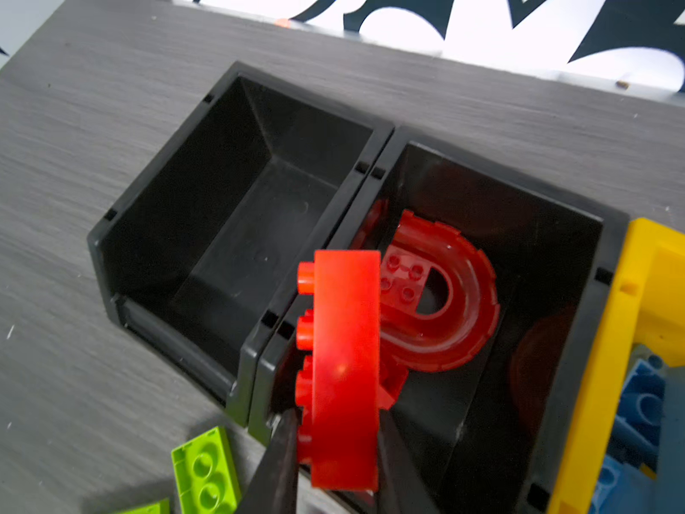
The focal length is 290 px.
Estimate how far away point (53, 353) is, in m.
0.225
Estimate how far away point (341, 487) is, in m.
0.079
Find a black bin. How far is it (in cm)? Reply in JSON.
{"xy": [241, 197], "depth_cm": 24.7}
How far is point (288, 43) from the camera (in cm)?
31.9
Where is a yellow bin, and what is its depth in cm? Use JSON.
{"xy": [666, 300], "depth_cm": 14.7}
